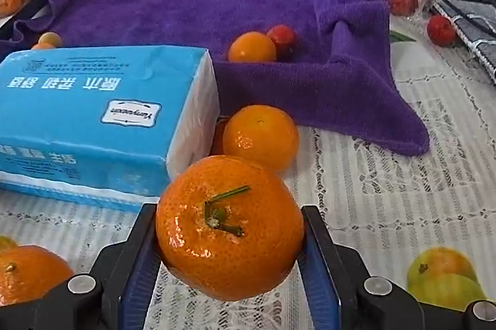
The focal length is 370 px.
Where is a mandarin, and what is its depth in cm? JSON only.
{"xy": [228, 220], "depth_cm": 9.3}
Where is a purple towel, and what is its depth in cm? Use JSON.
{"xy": [335, 83], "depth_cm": 21.4}
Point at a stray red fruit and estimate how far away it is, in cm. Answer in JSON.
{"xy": [439, 29], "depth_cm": 28.4}
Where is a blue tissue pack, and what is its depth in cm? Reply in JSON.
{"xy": [83, 124], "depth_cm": 16.9}
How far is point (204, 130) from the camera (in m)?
0.21
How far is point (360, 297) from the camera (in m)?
0.07
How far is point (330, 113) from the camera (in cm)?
22.3
